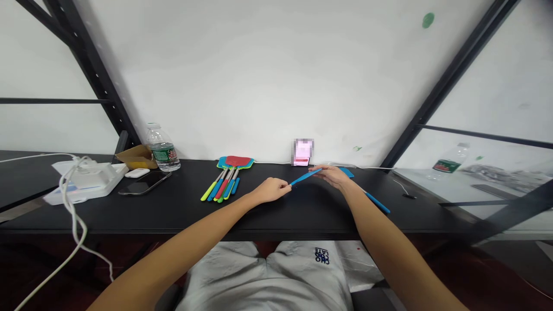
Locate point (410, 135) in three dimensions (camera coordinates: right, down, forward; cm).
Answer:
(57.0, -11.6, 59.6)

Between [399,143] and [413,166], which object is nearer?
[399,143]

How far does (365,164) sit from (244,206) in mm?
654

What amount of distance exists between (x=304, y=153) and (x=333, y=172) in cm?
21.9

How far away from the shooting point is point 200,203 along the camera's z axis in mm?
376

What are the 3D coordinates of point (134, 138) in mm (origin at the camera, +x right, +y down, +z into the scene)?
(-586, -92, 558)

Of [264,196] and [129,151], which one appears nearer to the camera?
[264,196]

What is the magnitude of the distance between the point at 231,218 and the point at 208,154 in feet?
1.483

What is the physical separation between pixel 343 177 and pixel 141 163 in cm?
70.2

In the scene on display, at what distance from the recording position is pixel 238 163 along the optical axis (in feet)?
1.887

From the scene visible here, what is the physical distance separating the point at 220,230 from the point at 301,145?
467 millimetres

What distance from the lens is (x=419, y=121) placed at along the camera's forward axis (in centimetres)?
56.1

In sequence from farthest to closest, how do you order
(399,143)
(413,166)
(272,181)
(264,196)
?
(413,166) > (399,143) > (272,181) > (264,196)

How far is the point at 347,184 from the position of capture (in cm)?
38.2

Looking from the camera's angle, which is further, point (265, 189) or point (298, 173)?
point (298, 173)

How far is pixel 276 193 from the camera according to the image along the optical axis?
36.6 cm

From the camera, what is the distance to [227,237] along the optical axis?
1.189ft

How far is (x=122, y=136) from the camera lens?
0.526 meters

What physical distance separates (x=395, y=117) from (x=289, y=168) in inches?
21.03

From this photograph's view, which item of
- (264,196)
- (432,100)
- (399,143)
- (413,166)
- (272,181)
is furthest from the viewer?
(413,166)

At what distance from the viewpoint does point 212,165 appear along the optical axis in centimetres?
57.8

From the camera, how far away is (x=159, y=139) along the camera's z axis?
1.486 feet

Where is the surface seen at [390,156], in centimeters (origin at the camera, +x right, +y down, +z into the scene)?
(53.9, 0.4, 66.8)
